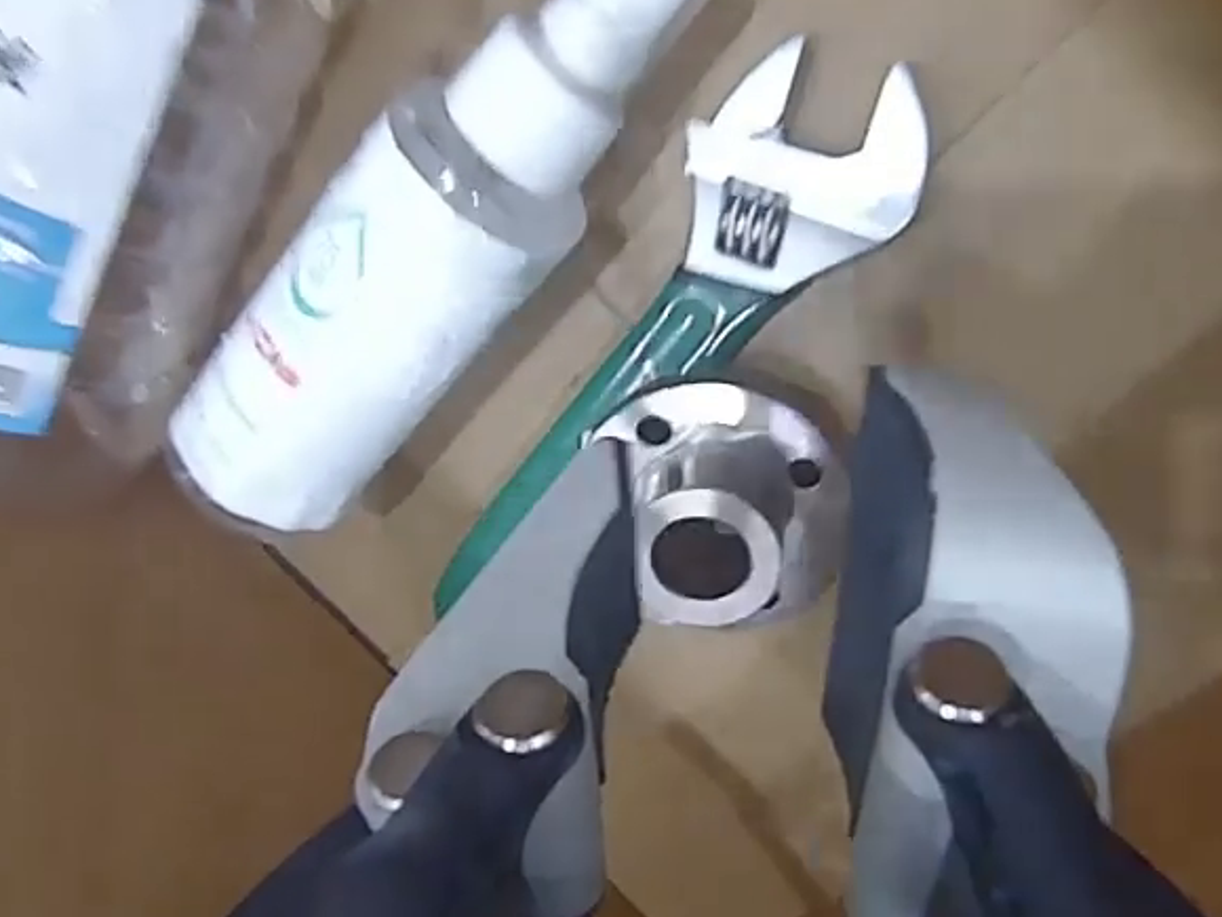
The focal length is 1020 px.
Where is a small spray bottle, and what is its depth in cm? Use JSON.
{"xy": [397, 275], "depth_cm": 17.1}
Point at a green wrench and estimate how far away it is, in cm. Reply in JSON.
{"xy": [786, 199], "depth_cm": 17.7}
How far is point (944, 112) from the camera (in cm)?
17.3
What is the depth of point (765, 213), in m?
0.179
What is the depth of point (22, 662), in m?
0.192
